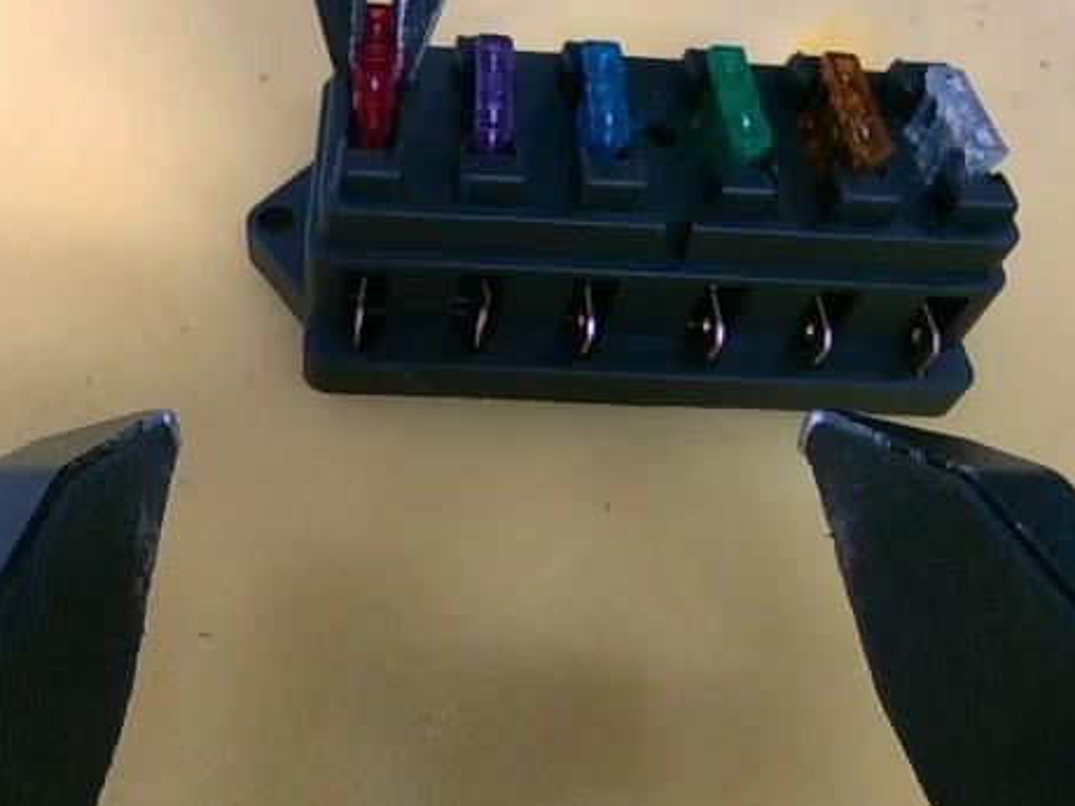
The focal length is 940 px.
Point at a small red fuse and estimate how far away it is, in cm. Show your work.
Pixel: (375, 50)
Endpoints: (375, 5), (375, 148)
Size in pixels = 148 - 5 = 143 px
Actual size ≈ 2.1 cm
Distance from the camera = focal length · actual size / size in pixels = 940 · 2.1 / 143 = 13.8 cm
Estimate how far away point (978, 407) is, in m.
0.151
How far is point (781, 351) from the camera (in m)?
0.146
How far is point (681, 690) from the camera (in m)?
0.116
